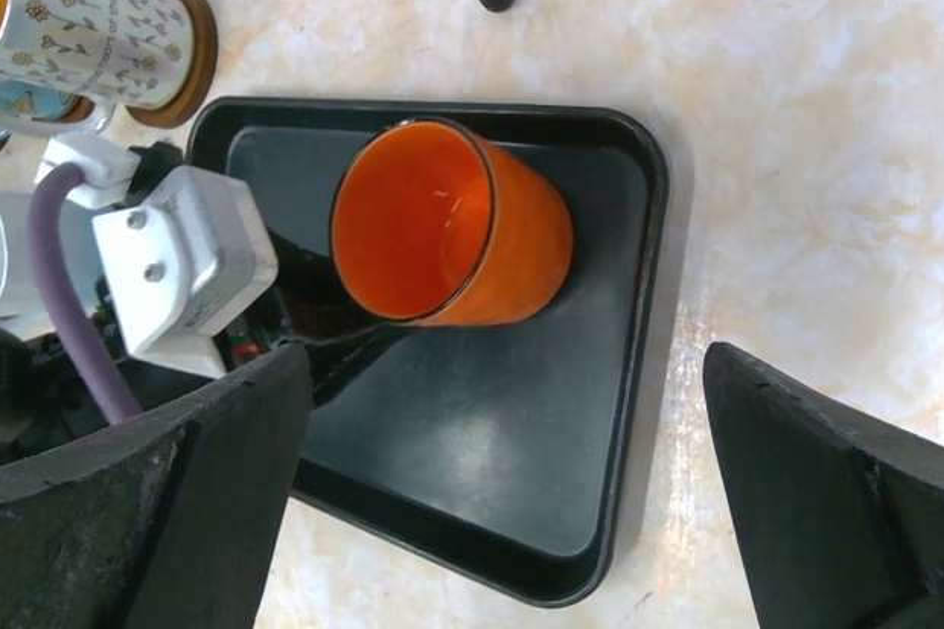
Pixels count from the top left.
If I tell the robot to shift its gripper rightward in the camera frame, will that help it reach the white mug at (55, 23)? No.
To drop the white mug out of the shot soonest, which way should the camera pan, right or left? Right.
